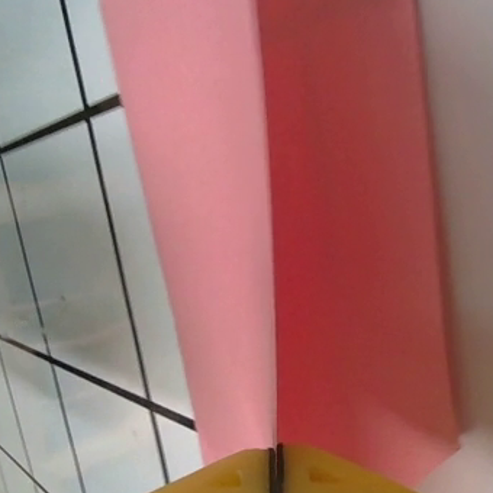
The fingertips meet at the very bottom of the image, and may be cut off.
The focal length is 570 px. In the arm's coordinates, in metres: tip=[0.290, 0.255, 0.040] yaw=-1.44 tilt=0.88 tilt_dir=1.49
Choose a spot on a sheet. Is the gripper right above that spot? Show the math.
Sheet: at (295, 205)
Where the gripper would land: (381, 420)
Offset right in the picture ≈ -0.020 m
Offset up in the picture ≈ 0.039 m
Picture right, in the arm's axes = (cos(yaw), sin(yaw)) = (cos(-1.44), sin(-1.44)) = (0.130, -0.991)
Picture up, in the arm's axes = (-sin(yaw), cos(yaw)) = (0.991, 0.130)
Move = offset right × picture right + offset up × picture up = -0.020 × (0.130, -0.991) + 0.039 × (0.991, 0.130) = (0.036, 0.025) m
New position = tip + move = (0.290, 0.255) + (0.036, 0.025) = (0.326, 0.280) m
Distance to move = √(0.036² + 0.025²) = 0.044 m
Lined up (within 0.02 m)? 0.044 ≥ 0.02, so no
